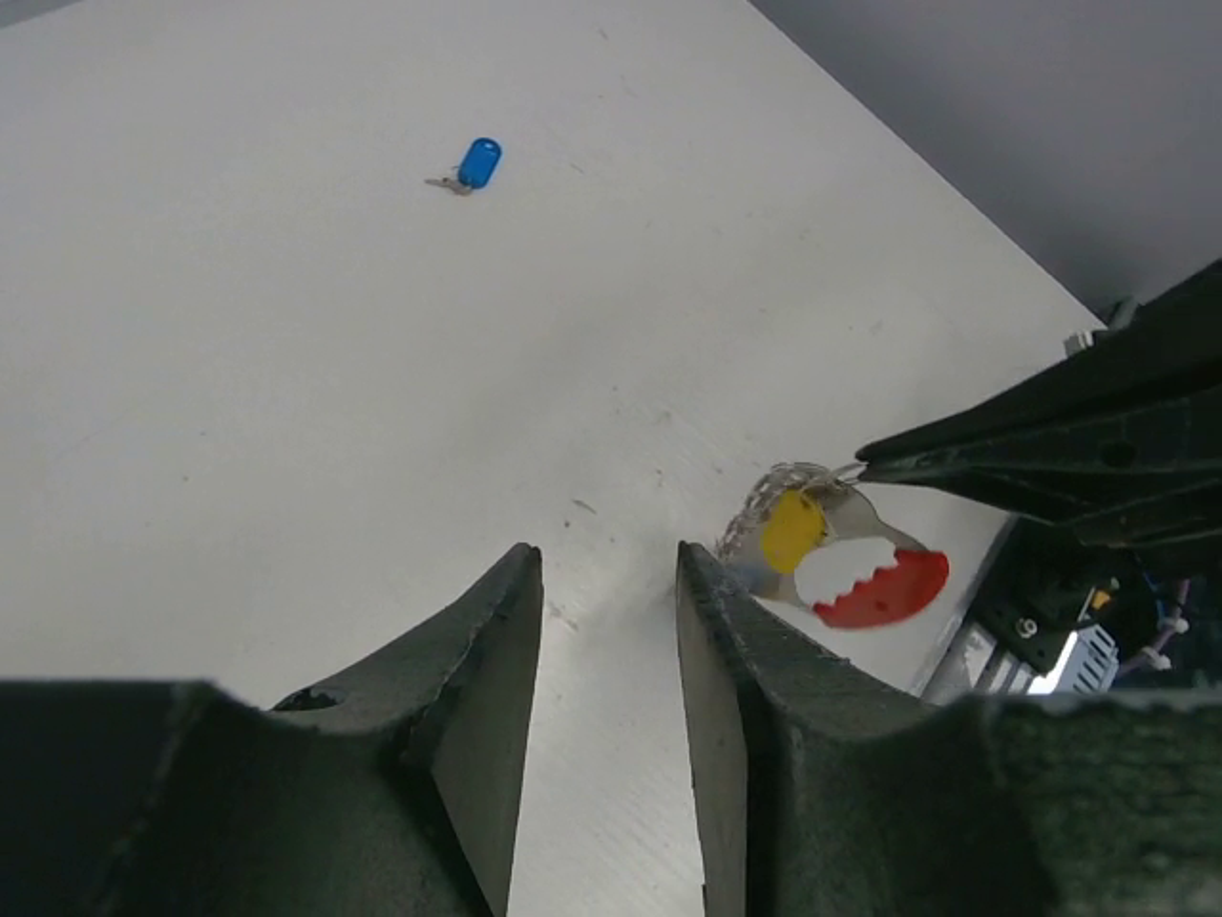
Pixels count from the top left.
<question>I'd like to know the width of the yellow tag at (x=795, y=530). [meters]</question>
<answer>Approx. 0.022 meters</answer>
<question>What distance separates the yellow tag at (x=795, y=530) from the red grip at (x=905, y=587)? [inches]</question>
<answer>Approx. 2.1 inches</answer>
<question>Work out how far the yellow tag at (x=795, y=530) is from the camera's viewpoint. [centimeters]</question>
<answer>Approx. 30.9 centimeters</answer>
